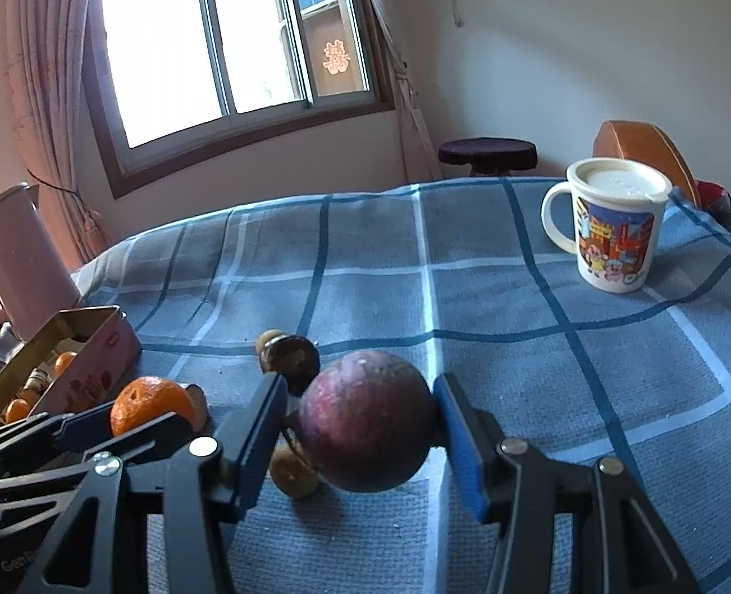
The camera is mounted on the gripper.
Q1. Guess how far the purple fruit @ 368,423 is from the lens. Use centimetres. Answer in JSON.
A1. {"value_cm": 9.4}

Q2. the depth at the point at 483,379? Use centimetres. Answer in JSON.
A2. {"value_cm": 20.2}

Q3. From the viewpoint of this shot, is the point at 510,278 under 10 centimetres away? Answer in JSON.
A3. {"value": false}

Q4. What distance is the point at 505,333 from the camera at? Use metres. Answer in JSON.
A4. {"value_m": 0.235}

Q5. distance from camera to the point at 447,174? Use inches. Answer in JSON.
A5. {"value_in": 93.7}

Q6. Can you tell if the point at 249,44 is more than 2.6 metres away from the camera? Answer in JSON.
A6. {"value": false}

